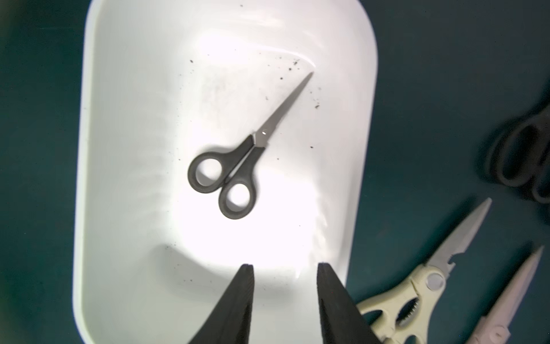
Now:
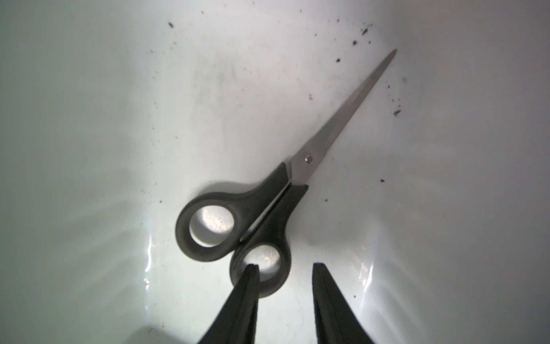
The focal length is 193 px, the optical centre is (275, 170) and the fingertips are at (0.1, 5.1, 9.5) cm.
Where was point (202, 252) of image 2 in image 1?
[201, 188]
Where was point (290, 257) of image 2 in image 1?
[255, 193]
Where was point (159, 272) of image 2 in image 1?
[175, 206]
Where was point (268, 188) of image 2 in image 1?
[241, 148]
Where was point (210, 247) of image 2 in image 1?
[207, 186]
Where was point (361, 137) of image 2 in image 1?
[297, 120]
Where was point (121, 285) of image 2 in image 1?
[151, 210]
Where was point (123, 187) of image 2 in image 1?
[158, 148]
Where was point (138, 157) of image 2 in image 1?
[168, 131]
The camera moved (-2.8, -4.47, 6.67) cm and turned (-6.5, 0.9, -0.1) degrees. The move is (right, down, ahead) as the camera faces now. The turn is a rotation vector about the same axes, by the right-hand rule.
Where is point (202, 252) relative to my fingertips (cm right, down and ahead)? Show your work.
Match in image 1: (201, 188)
Lens distortion: small
Corrected for the turn = (201, 188) rotated by (6.5, -0.9, 0.1) degrees = (198, 166)
Parallax in y = 166 - 252 = -86 px
Pixels from centre = 166 - 170 = -4 px
Depth = (focal length · move down - pixels from centre · move ahead) / parallax = (193 · (-4.47) - (-4) · 6.67) / (-86) = (-862.71 - (-26.68)) / (-86) = -836.03 / (-86) = 9.7 cm
Right of the camera ≈ -3.7 cm
Down from the camera ≈ 3.9 cm
Offset = (right, down, depth) - fingertips = (-3.7, 3.9, 9.7) - (0.1, 5.1, 9.5) = (-3.8, -1.2, 0.2) cm
Between the fingers? maybe
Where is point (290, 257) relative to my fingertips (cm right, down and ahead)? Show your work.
Match in image 1: (255, 193)
Lens distortion: small
Corrected for the turn = (255, 193) rotated by (6.5, -0.9, 0.1) degrees = (252, 171)
Parallax in y = 171 - 257 = -86 px
Pixels from centre = 171 - 170 = 1 px
Depth = (focal length · move down - pixels from centre · move ahead) / parallax = (193 · (-4.47) - 1 · 6.67) / (-86) = (-862.71 - 6.67) / (-86) = -869.38 / (-86) = 10.1 cm
Right of the camera ≈ 0.8 cm
Down from the camera ≈ 4.3 cm
Offset = (right, down, depth) - fingertips = (0.8, 4.3, 10.1) - (0.1, 5.1, 9.5) = (0.7, -0.8, 0.6) cm
Between the fingers? maybe
